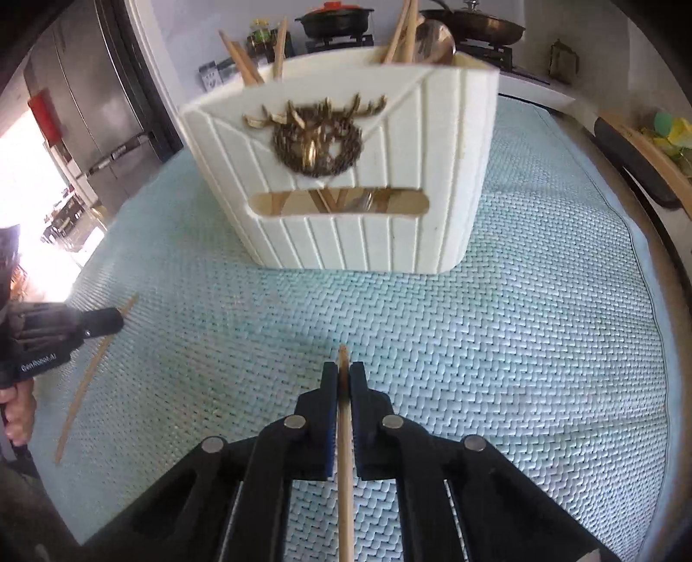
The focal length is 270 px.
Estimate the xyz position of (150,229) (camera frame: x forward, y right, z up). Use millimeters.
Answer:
(265, -244, 89)

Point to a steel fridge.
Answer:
(100, 108)

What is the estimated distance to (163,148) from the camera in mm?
623

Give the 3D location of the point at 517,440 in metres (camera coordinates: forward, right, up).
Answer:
(0.101, 0.091, -0.073)

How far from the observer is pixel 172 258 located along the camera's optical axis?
0.723ft

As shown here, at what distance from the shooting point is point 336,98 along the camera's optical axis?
0.07m

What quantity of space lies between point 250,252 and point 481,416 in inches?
6.54

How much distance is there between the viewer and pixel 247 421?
0.13m

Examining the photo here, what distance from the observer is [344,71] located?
0.206ft

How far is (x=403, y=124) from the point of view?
0.08 meters

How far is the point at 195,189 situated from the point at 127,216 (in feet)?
0.52

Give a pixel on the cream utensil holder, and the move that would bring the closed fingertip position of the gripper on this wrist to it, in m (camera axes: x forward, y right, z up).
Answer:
(346, 173), offset (-0.029, 0.001, 0.088)

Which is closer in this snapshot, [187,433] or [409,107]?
[409,107]

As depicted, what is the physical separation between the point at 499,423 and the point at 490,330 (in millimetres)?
54

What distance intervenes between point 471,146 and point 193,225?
0.26 meters

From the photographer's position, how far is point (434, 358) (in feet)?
0.44

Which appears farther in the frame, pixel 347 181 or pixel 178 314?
pixel 178 314

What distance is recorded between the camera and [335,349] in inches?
5.76

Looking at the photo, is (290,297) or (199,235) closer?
(290,297)
